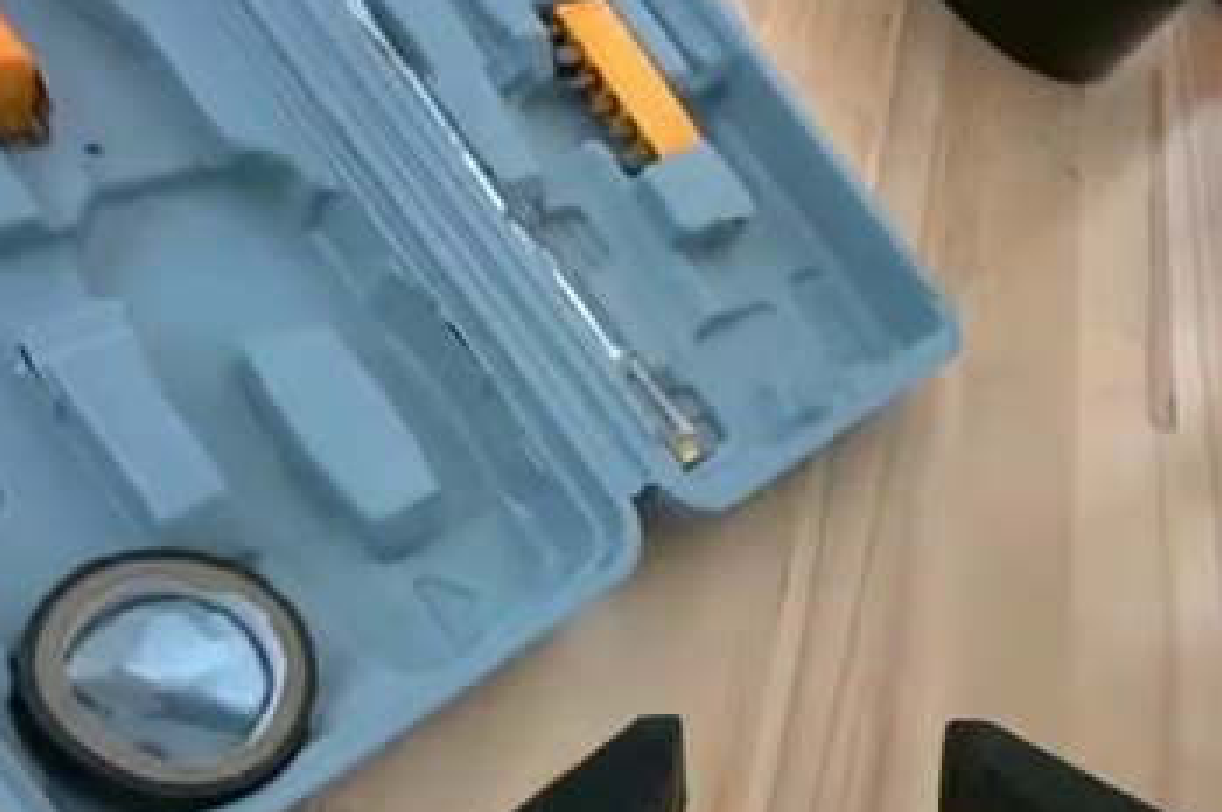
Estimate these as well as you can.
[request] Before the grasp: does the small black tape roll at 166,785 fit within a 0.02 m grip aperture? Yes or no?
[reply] no
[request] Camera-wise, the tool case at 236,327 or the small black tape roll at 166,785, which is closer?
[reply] the small black tape roll
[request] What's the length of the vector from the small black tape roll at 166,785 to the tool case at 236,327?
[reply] 93 mm
